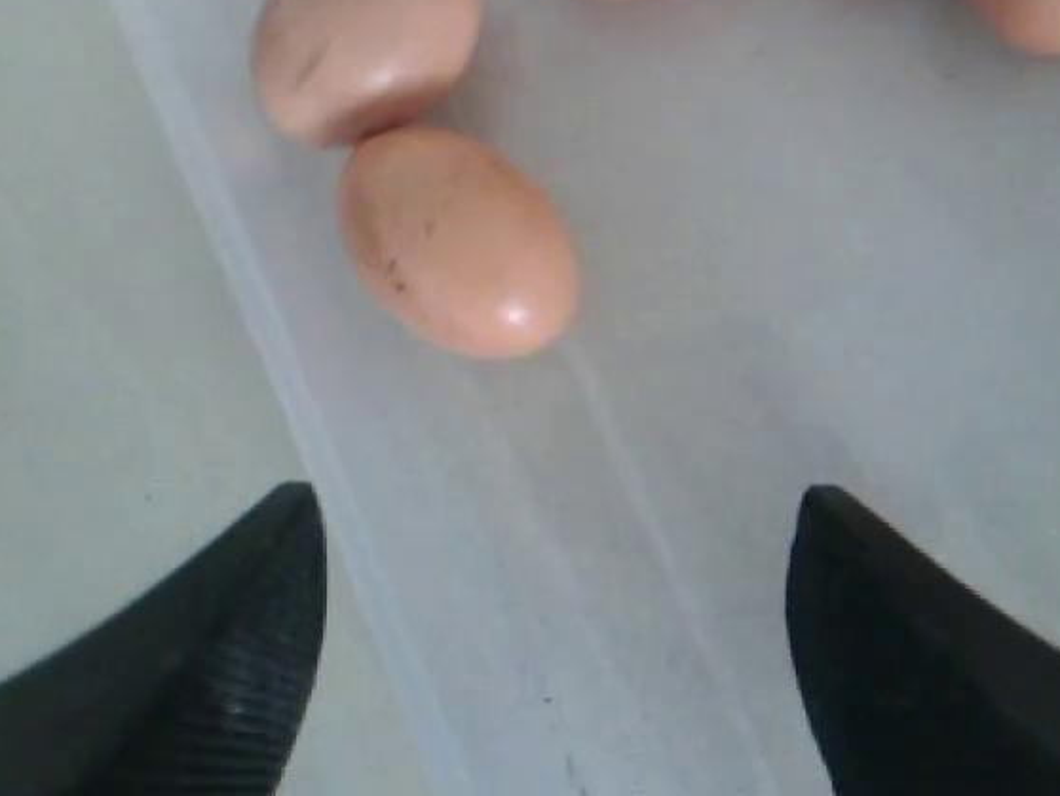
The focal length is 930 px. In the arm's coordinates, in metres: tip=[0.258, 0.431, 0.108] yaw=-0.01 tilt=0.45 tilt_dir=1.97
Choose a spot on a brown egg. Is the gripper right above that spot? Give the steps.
Brown egg: at (369, 25)
Spot straight below the gripper: (638, 460)
Offset right in the image ≈ -0.052 m
Offset up in the image ≈ 0.091 m
Image right, in the arm's axes = (cos(yaw), sin(yaw)) = (cos(-0.01), sin(-0.01)) = (1.000, -0.010)
Image up, in the arm's axes = (-sin(yaw), cos(yaw)) = (0.010, 1.000)
Move = offset right * image right + offset up * image up = -0.052 * (1.000, -0.010) + 0.091 * (0.010, 1.000) = (-0.051, 0.092) m
Goal = tip + move = (0.258, 0.431) + (-0.051, 0.092) = (0.207, 0.523) m
Length of the move = sqrt((-0.051)^2 + 0.092^2) = 0.105 m
Lined up (within 0.02 m)? 0.105 >= 0.02, so no
